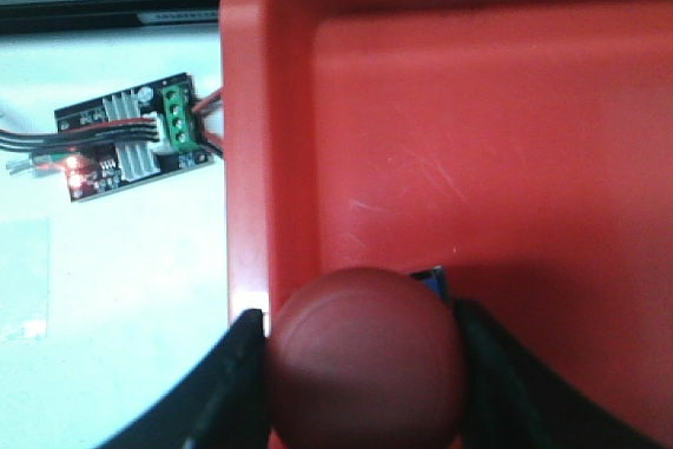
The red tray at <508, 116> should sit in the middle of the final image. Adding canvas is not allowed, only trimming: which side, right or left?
Left
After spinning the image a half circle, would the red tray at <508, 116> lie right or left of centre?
Left
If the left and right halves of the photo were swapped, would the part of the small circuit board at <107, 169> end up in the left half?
No
